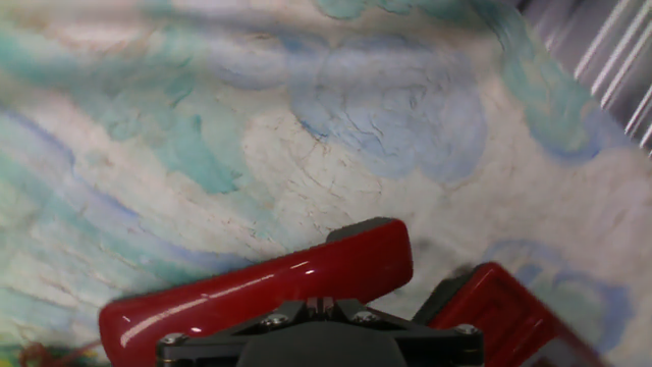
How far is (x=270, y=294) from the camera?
0.27 meters

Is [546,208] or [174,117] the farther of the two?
[546,208]

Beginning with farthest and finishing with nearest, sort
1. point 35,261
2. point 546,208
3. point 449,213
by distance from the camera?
point 546,208 > point 449,213 > point 35,261

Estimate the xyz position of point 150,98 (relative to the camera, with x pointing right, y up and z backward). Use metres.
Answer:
(-0.100, 0.045, -0.259)

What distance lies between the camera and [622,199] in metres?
0.40

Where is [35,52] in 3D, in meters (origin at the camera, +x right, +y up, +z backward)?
(-0.147, 0.063, -0.231)

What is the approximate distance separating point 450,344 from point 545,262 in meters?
0.30

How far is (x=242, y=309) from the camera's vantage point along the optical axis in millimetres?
260

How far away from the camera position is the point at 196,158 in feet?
0.92

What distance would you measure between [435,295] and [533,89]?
173 millimetres

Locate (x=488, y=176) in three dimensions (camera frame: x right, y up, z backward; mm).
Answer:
(121, 2, -349)

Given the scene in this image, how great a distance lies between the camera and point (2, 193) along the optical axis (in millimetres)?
250

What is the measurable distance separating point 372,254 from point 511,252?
0.14 metres

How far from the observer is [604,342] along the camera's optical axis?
1.347ft

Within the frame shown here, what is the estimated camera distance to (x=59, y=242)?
263 mm

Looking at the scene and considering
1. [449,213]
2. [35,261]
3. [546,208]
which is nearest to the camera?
[35,261]

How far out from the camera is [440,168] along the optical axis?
13.18 inches

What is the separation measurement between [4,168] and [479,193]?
306mm

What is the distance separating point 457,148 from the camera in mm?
337

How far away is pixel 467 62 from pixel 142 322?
265 mm

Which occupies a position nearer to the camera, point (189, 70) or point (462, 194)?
point (189, 70)

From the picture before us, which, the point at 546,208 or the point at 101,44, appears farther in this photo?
the point at 546,208

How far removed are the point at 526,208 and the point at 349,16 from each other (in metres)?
0.20
